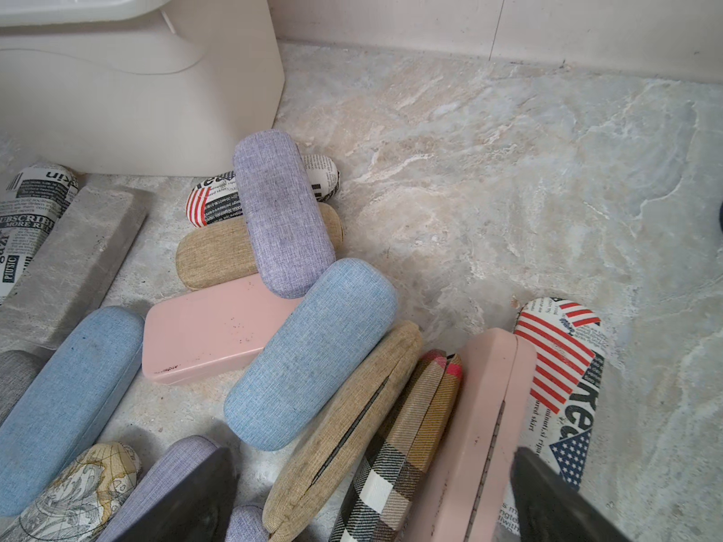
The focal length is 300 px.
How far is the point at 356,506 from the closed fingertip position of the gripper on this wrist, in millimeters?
112

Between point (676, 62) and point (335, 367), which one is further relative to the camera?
point (676, 62)

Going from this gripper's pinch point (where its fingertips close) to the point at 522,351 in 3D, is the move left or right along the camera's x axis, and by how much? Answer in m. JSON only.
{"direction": "right", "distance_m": 0.099}

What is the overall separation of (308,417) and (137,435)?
167mm

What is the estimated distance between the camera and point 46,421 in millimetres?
251

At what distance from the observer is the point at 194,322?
0.881ft

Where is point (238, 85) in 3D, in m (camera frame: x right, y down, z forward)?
(-0.127, -0.178, 0.326)

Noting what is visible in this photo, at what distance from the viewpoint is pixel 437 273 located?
29.1cm

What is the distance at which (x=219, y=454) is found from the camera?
8.7 centimetres

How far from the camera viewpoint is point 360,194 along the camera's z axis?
340 mm

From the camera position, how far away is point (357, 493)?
0.591 ft

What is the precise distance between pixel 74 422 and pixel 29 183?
0.286 m

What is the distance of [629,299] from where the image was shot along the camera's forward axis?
25.8cm

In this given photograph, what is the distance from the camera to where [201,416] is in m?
0.265

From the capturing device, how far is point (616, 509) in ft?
0.660

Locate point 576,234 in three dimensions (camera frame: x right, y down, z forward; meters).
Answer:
(0.207, -0.032, 0.289)

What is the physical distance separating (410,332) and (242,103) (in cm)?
29.2

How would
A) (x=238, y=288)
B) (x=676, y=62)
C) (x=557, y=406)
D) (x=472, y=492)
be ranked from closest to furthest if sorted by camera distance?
1. (x=472, y=492)
2. (x=557, y=406)
3. (x=238, y=288)
4. (x=676, y=62)

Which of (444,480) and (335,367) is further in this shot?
(335,367)

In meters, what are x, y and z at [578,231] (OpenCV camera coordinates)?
(0.209, -0.035, 0.291)

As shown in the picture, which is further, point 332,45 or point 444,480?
point 332,45

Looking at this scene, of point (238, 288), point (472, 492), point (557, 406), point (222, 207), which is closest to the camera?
point (472, 492)

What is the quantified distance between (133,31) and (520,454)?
0.313 m

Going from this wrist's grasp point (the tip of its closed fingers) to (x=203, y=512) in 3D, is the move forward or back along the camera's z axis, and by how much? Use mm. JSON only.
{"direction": "back", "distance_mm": 22}

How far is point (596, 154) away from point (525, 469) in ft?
1.177

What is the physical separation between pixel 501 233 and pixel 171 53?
309 mm

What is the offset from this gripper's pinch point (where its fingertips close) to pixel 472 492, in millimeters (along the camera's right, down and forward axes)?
(58, 57, 67)
